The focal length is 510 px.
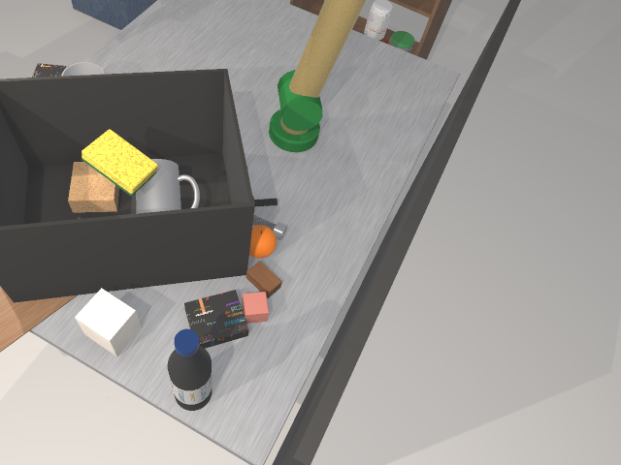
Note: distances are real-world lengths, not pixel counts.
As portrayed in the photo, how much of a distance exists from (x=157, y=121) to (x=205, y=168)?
0.456 feet

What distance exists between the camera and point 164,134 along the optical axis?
983 mm

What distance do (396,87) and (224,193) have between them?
53.8 cm

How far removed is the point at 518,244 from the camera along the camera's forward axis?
76.28 inches

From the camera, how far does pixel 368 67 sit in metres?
1.297

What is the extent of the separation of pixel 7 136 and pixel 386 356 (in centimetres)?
121.6

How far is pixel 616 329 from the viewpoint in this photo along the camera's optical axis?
1806 mm

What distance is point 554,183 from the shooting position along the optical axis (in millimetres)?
2134

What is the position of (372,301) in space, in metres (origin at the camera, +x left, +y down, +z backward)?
(-0.079, 0.090, -0.670)

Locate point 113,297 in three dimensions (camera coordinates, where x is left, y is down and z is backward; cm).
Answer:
(31.3, 10.4, -78.5)

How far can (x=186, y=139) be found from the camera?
101.1cm

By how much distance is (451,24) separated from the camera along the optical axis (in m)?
2.630

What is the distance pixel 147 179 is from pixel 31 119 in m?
0.249

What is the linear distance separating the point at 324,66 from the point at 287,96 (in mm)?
105

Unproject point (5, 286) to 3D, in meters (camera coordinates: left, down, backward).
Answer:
(0.486, 0.086, -0.778)

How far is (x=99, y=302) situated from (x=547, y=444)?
1.385 metres

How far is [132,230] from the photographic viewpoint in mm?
726

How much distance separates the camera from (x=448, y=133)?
861mm
